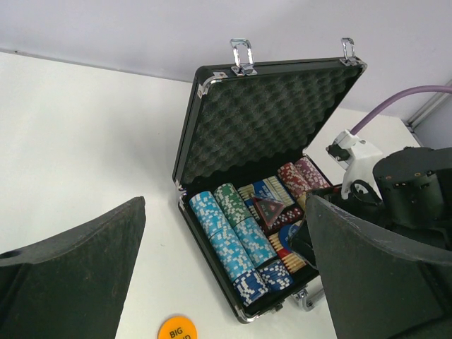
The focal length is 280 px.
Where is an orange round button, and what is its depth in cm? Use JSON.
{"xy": [178, 328], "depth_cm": 34.8}
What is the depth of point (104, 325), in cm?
10.1
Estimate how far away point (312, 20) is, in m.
0.60
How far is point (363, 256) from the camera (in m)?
0.09
